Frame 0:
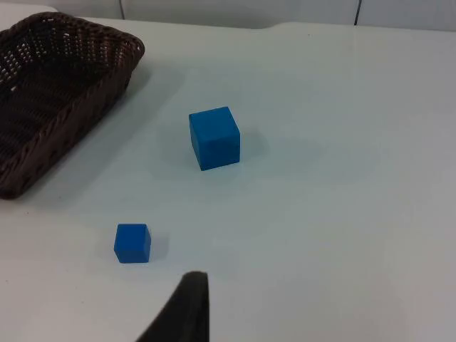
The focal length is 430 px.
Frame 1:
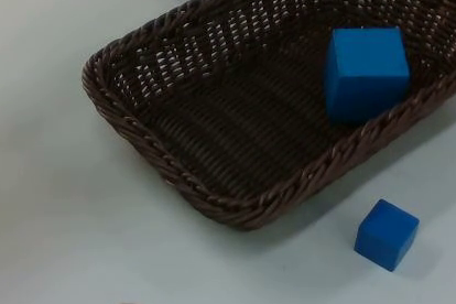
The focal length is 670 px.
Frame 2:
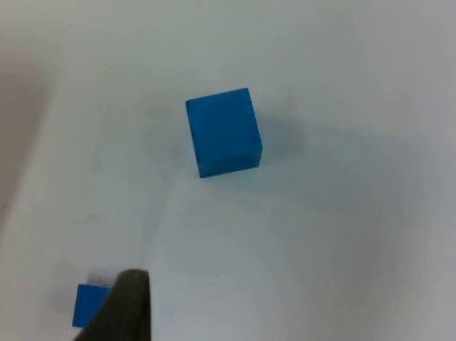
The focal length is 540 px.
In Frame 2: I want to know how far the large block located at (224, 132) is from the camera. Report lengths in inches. 15.7
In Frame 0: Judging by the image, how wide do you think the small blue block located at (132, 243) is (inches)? 1.5
